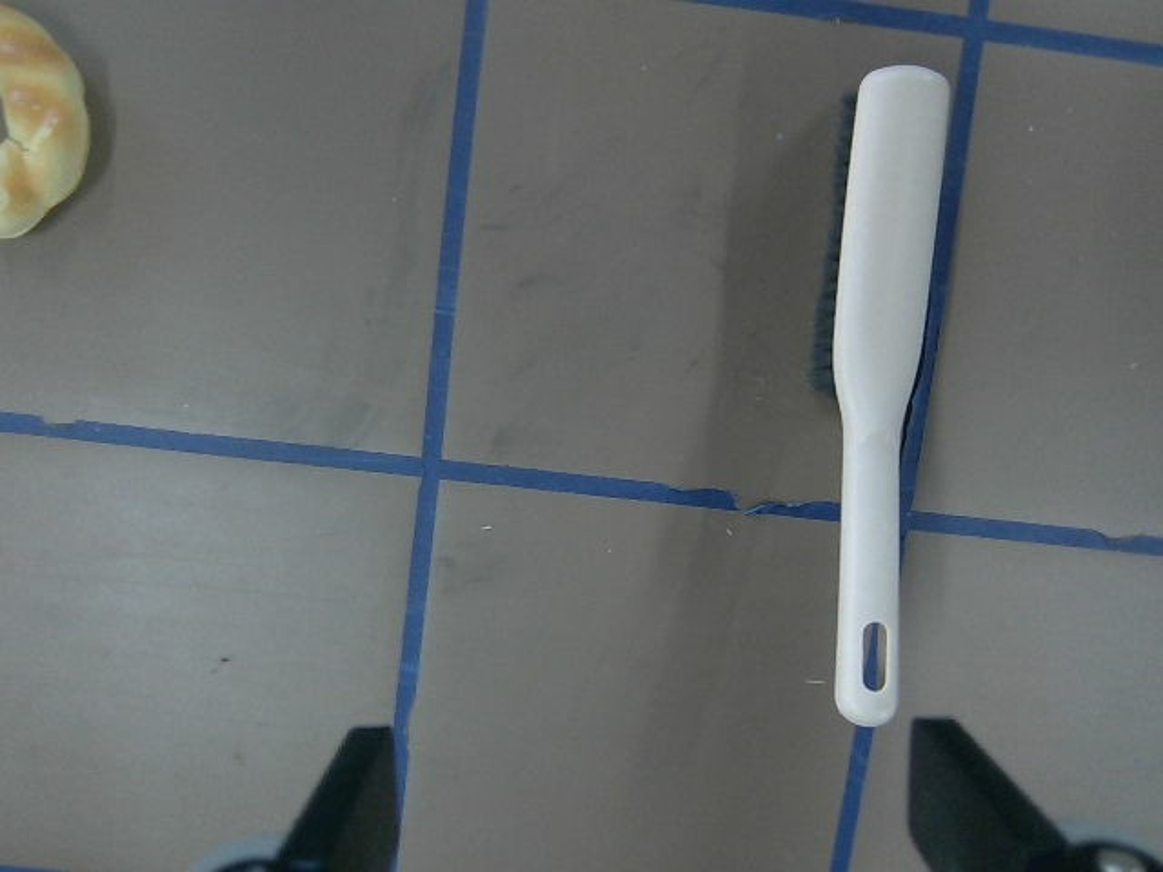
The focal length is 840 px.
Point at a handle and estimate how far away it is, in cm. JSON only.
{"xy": [869, 491], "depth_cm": 35.8}
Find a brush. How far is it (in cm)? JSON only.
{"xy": [878, 286], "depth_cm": 35.9}
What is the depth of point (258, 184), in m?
0.400
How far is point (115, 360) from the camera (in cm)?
40.8
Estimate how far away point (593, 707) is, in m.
0.435
